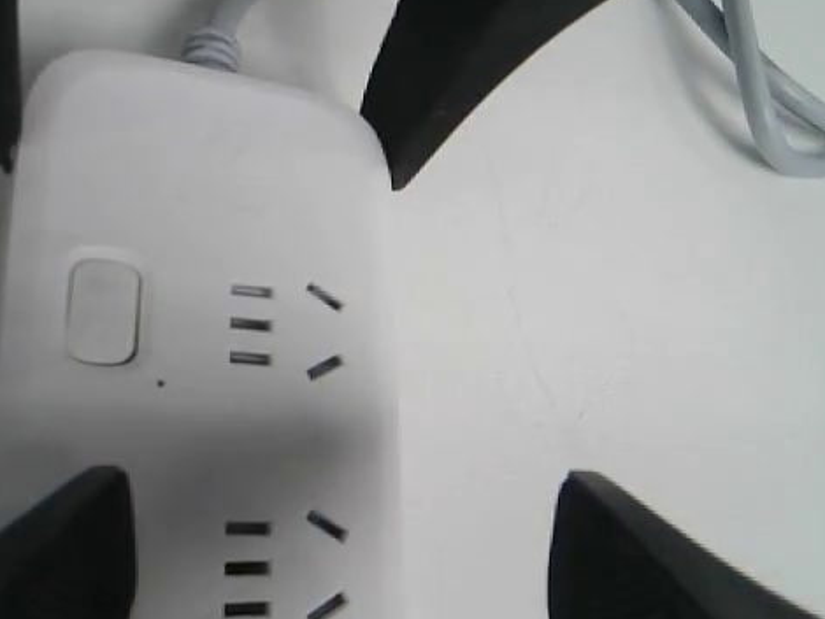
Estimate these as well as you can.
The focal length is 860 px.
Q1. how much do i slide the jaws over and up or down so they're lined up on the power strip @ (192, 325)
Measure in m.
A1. left: 0.026 / up: 0.023

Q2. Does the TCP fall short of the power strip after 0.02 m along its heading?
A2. Yes

